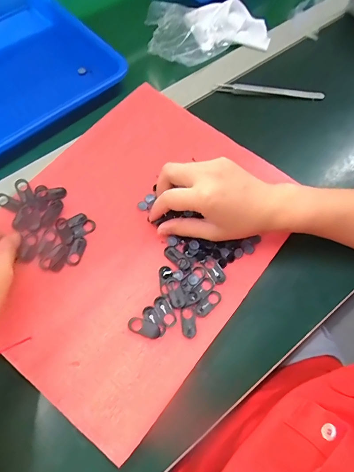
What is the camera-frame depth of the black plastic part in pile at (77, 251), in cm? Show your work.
Edges: (82, 236), (71, 266)
Real span across the line of sight ≈ 3.3 cm
Apparent span = sqrt((82 - 71)^2 + (266 - 236)^2) = 32 px
Focal length ≈ 320 px
Depth = focal length * real span / apparent span = 320 * 3.3 / 32 = 33.0 cm
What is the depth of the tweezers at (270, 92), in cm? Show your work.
Edges: (216, 87), (325, 95)
Real span across the line of sight ≈ 14.9 cm
Apparent span = sqrt((325 - 216)^2 + (95 - 87)^2) = 109 px
Depth = focal length * real span / apparent span = 320 * 14.9 / 109 = 43.7 cm
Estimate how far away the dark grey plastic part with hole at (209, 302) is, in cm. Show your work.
Edges: (196, 315), (219, 292)
Real span across the line of sight ≈ 3.2 cm
Apparent span = sqrt((219 - 196)^2 + (315 - 292)^2) = 33 px
Depth = focal length * real span / apparent span = 320 * 3.2 / 33 = 31.0 cm
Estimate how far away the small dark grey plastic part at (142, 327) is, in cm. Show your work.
Edges: (128, 321), (160, 334)
Real span across the line of sight ≈ 3.4 cm
Apparent span = sqrt((160 - 128)^2 + (334 - 321)^2) = 35 px
Depth = focal length * real span / apparent span = 320 * 3.4 / 35 = 31.1 cm
